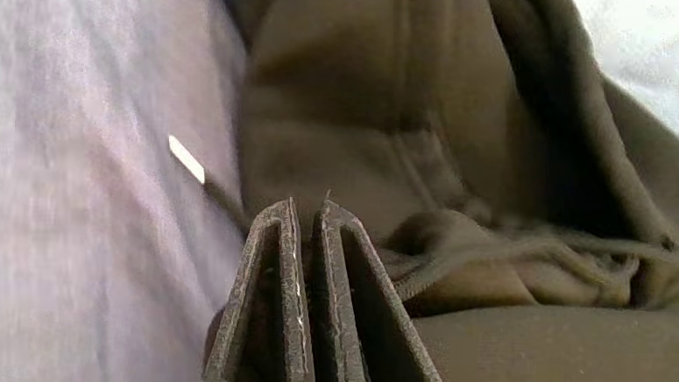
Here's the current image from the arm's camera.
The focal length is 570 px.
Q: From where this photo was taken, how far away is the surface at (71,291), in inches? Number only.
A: 7.1
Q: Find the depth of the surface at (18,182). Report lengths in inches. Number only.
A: 6.9
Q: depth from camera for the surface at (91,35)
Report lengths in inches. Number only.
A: 8.2
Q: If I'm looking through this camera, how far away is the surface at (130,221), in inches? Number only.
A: 7.7
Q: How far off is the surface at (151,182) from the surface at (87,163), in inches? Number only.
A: 0.9
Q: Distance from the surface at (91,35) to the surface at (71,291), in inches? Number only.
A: 3.8
